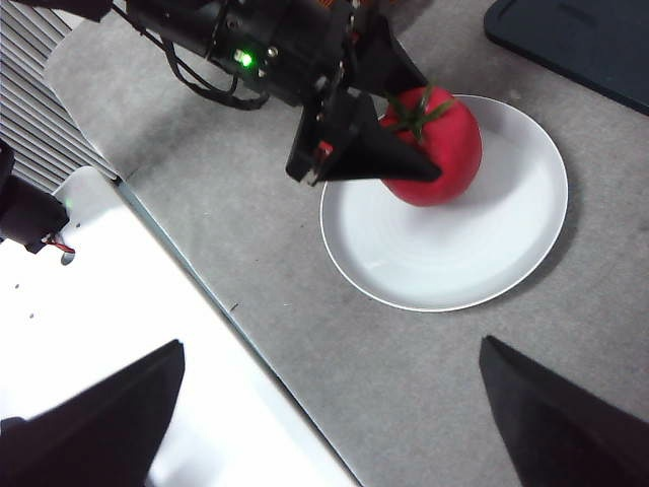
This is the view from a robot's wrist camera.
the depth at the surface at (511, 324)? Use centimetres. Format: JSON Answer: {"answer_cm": 31.4}
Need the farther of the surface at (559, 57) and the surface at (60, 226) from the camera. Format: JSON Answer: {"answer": "surface at (60, 226)"}
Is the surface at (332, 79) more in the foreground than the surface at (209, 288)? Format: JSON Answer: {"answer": true}
